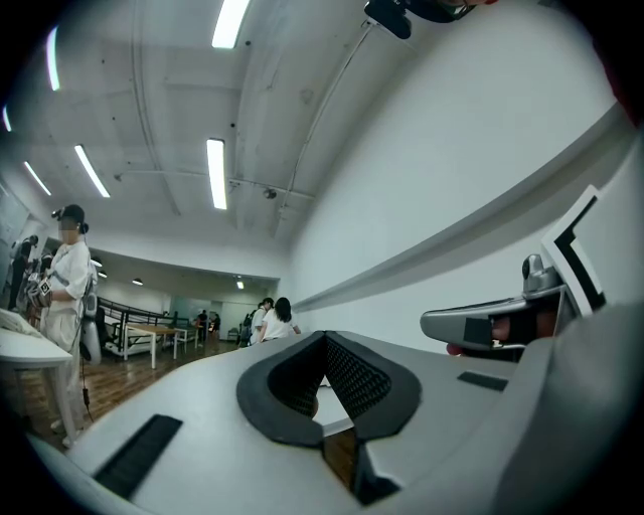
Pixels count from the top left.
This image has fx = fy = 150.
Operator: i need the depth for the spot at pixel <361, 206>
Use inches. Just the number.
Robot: 47.4
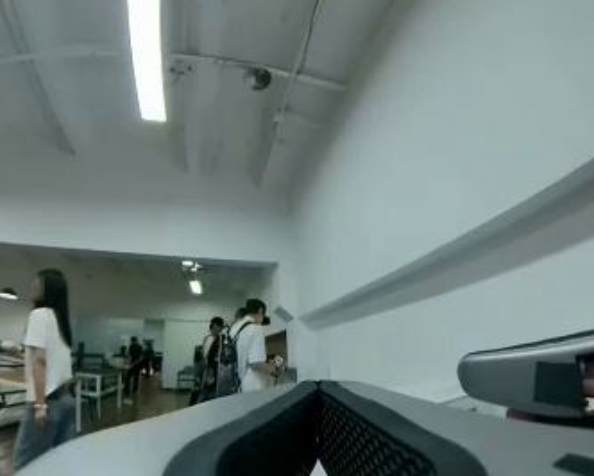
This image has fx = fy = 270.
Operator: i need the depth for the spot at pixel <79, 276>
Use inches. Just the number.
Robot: 163.1
